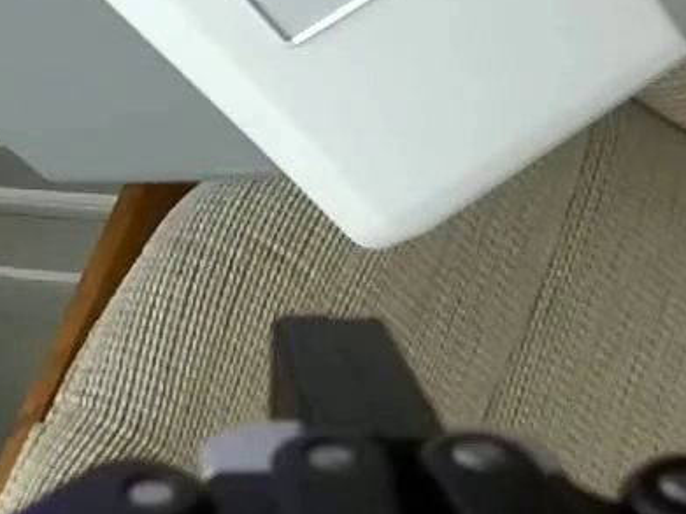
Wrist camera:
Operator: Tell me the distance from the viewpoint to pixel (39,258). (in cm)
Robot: That's 165.8 cm.
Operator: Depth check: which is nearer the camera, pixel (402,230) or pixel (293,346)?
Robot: Looks like pixel (293,346).
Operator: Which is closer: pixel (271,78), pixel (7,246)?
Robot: Pixel (271,78), I think.
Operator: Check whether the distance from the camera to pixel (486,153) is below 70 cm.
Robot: Yes
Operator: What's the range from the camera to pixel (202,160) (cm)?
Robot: Roughly 40.1 cm.
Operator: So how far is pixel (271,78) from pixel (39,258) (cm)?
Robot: 139.3 cm
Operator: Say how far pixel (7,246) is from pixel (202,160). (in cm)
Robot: I'd say 131.0 cm.
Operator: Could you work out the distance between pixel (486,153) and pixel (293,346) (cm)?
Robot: They're about 19.5 cm apart.
